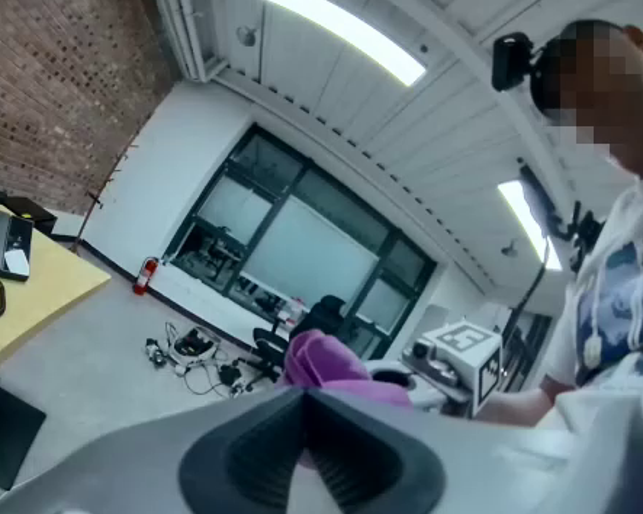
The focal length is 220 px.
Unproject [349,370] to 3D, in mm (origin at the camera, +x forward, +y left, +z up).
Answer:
(159, -23, -89)

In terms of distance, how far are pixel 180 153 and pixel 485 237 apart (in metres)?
3.811

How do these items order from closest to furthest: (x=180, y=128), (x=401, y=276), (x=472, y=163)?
1. (x=472, y=163)
2. (x=180, y=128)
3. (x=401, y=276)

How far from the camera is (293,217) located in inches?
108.99

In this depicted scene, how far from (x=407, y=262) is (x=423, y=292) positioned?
0.531 metres

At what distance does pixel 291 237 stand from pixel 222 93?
6.607 feet

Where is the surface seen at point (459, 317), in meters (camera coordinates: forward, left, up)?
(3.176, -2.228, -0.907)

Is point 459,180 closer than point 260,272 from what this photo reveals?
Yes

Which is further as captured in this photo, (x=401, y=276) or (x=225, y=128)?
(x=401, y=276)

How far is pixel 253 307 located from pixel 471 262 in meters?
3.292

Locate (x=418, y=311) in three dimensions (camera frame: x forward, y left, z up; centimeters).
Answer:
(308.6, -145.4, -77.8)

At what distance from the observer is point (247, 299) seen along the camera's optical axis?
255.4 cm

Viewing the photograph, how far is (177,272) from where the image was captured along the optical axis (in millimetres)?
2176

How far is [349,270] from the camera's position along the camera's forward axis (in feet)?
9.770

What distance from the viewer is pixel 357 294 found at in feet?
9.795

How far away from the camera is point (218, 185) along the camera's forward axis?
2.503 metres

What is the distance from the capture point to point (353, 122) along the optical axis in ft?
7.233

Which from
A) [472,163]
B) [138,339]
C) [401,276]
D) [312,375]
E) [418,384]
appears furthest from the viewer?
[401,276]

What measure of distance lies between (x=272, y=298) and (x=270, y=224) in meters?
0.924

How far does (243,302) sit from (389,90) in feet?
8.692

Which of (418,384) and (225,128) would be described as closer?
(418,384)

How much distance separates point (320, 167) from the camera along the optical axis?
2.886 metres

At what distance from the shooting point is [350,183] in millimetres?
2896
